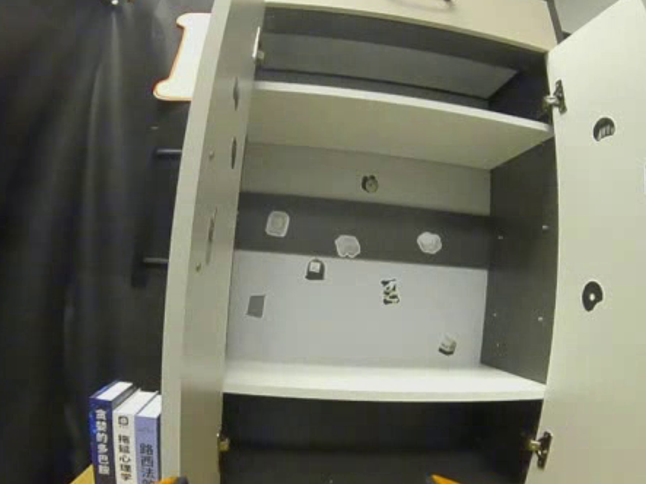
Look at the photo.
distance camera to the white double-door shoe cabinet at 382,231 (meters): 0.87
pixel 400,303 distance from the white double-door shoe cabinet at 382,231 (meters): 0.16
viewer distance to pixel 363,171 (meters): 0.88
camera depth of pixel 516,341 (meters): 0.73
farther one between pixel 317,32 and pixel 400,303: pixel 400,303
pixel 306,454 camera range (meters): 0.80
distance between pixel 317,32 and pixel 123,467 (meters): 0.83
